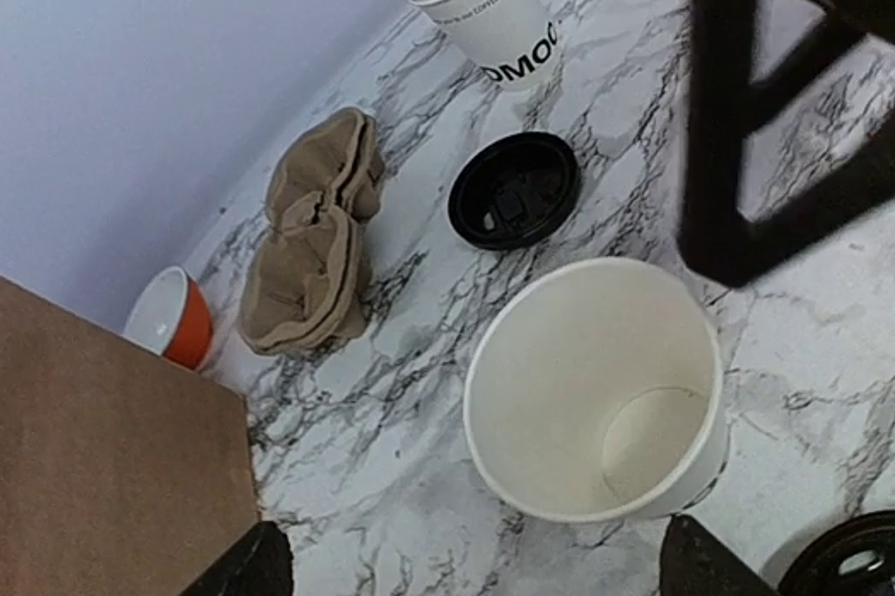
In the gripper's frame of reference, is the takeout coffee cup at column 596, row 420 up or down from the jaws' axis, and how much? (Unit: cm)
Down: 9.3 centimeters
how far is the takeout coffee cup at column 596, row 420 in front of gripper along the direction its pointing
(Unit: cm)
14.0 centimeters
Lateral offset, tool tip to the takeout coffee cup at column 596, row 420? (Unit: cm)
Right: 5.9 centimeters
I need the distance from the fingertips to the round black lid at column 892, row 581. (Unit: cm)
19.4 centimeters
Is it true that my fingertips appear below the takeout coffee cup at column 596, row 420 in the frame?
Yes
